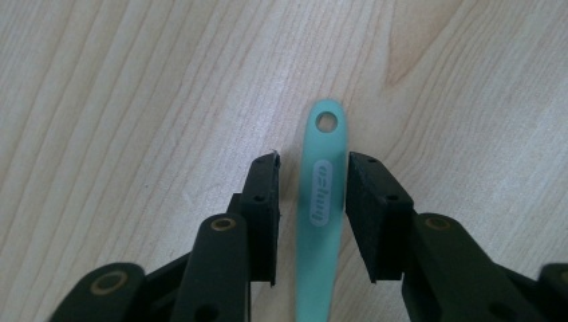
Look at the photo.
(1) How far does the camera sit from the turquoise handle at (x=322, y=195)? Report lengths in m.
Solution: I'd estimate 0.095 m.
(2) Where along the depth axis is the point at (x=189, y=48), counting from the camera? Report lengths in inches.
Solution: 4.5 in, roughly.
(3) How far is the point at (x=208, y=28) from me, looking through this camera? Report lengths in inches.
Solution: Around 4.4 in.
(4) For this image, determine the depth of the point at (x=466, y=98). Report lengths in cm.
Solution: I'd estimate 10.5 cm.
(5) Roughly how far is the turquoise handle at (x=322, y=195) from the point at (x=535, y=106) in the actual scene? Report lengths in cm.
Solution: I get 8.3 cm.
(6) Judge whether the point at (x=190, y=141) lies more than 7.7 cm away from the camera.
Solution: yes
